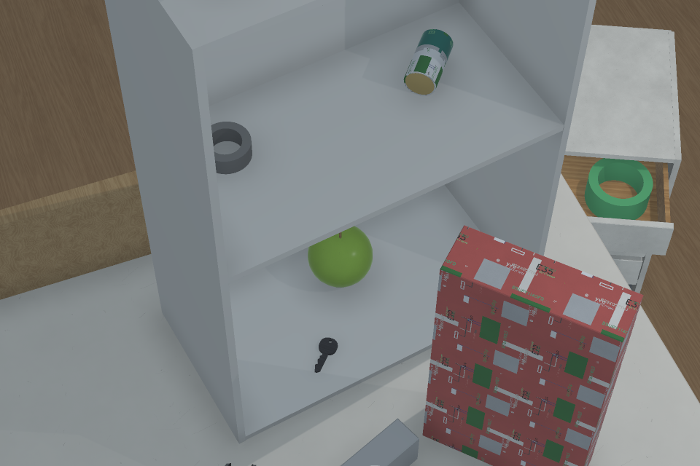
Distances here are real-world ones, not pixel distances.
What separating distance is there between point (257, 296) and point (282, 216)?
324mm

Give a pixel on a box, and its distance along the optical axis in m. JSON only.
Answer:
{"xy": [523, 354], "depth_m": 1.323}

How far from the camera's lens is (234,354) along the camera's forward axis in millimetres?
1385

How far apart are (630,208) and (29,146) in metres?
1.28

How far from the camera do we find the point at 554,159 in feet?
4.71

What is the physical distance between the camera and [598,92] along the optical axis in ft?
8.00

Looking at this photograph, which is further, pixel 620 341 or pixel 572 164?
pixel 572 164

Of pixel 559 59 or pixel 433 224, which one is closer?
pixel 559 59

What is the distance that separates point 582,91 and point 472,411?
1114mm

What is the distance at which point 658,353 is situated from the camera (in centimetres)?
159.9

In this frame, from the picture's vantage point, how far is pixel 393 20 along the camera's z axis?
144.9 centimetres

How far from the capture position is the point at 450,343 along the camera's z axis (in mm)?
1366

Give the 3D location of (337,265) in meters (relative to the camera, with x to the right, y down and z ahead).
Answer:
(-0.013, 0.036, 1.587)

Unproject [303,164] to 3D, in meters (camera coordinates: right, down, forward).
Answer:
(-0.044, -0.065, 1.357)

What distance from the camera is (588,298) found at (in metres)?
1.26

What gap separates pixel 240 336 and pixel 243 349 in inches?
0.69

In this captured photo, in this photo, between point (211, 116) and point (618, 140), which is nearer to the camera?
point (211, 116)

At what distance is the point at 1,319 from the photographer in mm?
1619
